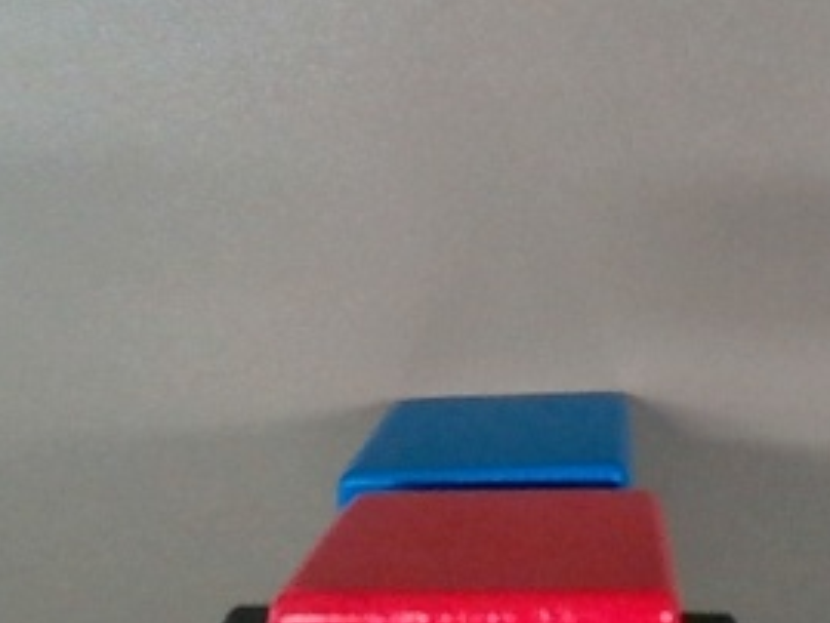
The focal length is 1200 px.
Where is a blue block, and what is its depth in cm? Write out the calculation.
Pixel: (442, 442)
Opposite edges: (362, 452), (627, 435)
Apparent size = sqrt((627 - 362)^2 + (452 - 435)^2) = 266 px
Physical size: about 4.7 cm
Depth = focal length * physical size / apparent size = 1200 * 4.7 / 266 = 21.2 cm
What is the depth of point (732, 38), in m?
0.232
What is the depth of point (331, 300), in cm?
24.3
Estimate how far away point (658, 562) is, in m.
0.154
